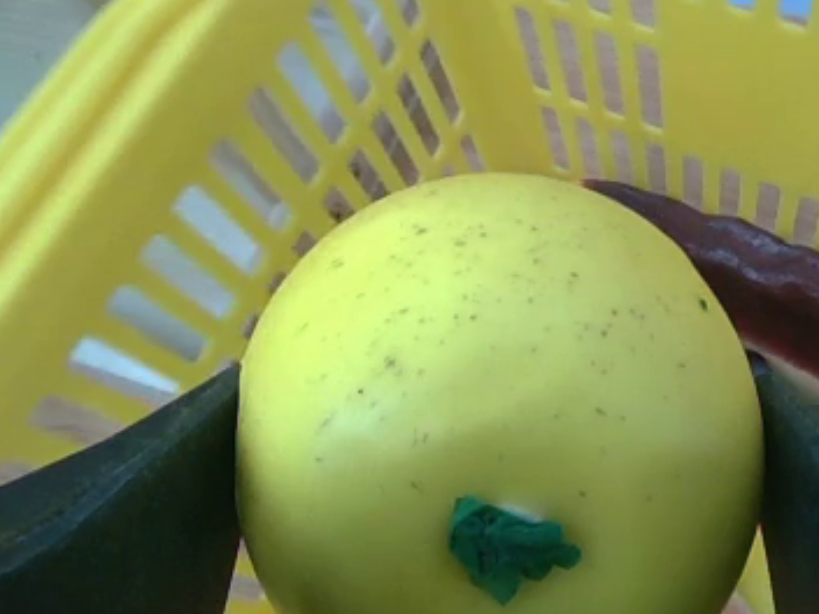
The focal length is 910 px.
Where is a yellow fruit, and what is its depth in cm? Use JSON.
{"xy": [496, 359], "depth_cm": 10.8}
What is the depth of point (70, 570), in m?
0.087
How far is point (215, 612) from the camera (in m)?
0.126
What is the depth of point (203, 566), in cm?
12.1
